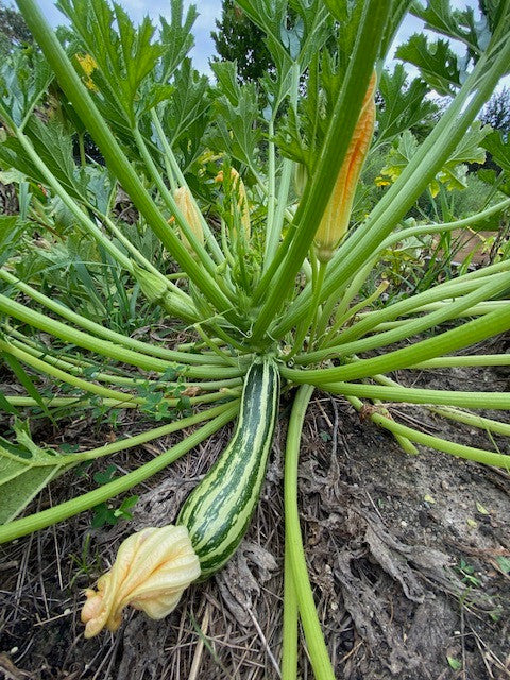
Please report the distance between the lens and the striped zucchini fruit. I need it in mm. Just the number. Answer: 393
